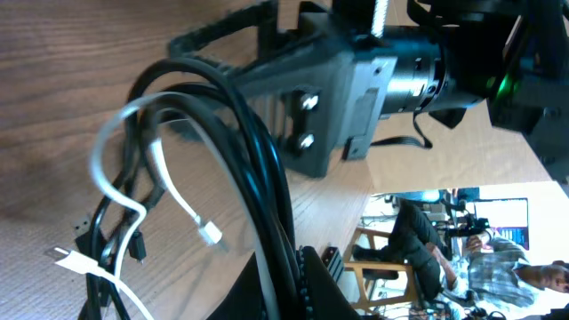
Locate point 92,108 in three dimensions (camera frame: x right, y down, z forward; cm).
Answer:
(-18.7, -5.0, 27.6)

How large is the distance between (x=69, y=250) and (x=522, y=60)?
35.5 centimetres

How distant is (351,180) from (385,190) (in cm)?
21.5

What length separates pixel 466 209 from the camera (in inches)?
95.48

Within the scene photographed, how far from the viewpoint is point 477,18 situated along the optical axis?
0.161 metres

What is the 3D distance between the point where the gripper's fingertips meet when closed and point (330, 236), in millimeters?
588

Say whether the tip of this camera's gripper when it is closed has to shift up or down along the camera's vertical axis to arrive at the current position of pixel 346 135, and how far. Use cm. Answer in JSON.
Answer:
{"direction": "up", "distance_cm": 4.7}

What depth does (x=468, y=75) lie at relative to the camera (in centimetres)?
17.7

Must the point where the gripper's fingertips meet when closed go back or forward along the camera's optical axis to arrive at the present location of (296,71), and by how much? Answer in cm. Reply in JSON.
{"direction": "forward", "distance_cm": 2.8}

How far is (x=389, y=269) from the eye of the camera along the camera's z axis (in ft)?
6.243

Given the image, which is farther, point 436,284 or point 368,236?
point 368,236

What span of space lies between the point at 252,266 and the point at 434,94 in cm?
15.7

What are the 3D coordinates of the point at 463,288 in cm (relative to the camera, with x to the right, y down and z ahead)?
(110.5, 80.0, 178.5)

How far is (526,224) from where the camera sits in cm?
235.7

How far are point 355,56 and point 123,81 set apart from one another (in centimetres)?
27.3

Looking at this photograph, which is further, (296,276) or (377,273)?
(377,273)

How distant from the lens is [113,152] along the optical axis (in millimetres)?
288

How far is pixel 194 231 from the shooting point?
1.176 ft

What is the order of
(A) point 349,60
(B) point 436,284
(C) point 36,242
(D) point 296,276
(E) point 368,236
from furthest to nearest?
(E) point 368,236
(B) point 436,284
(C) point 36,242
(A) point 349,60
(D) point 296,276

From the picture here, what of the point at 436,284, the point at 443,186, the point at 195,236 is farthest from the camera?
the point at 436,284

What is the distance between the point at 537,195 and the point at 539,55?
2871mm

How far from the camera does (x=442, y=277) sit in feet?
5.888

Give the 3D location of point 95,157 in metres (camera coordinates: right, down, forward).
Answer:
(-0.180, -0.002, 0.270)

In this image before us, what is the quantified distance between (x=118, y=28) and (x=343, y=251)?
2.071 feet

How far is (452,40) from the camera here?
17.3 cm

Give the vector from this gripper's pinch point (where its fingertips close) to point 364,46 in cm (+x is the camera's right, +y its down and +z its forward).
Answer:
(3.8, -8.7, 4.0)

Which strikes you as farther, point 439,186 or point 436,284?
point 436,284
